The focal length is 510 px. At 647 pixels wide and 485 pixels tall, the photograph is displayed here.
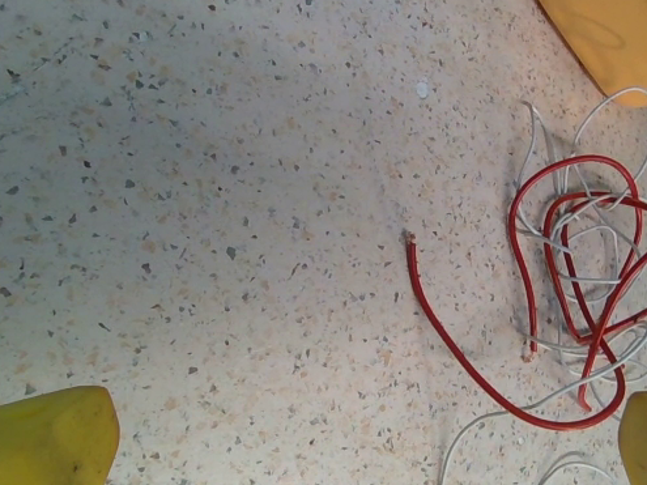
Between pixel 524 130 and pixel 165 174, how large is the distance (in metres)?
0.188

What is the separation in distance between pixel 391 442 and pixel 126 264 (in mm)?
122

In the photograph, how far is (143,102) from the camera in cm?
16.4

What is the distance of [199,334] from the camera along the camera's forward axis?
16.8 centimetres

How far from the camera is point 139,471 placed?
6.13 inches

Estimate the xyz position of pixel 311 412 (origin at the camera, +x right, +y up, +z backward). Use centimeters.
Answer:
(-0.4, -6.1, -18.6)

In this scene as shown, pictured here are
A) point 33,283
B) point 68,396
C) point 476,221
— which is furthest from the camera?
point 476,221

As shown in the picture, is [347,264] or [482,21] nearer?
[347,264]

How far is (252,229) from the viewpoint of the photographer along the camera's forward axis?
18.0 centimetres

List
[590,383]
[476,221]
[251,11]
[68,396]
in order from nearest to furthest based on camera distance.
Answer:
[68,396] < [251,11] < [476,221] < [590,383]

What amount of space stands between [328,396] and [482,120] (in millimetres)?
150

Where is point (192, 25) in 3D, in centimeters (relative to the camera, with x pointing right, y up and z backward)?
(-4.4, 7.4, -17.4)

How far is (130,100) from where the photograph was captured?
16.2cm

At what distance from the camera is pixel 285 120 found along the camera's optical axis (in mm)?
189

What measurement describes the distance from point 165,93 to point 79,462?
0.117m

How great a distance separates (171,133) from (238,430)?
100mm

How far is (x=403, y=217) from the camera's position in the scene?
215mm

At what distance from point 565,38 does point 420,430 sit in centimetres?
23.0

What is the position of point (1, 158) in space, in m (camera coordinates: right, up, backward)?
(-0.088, 0.023, -0.144)

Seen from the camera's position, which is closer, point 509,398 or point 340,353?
point 340,353

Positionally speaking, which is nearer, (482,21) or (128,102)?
(128,102)

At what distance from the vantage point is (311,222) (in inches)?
7.56

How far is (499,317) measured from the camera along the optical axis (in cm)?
24.1
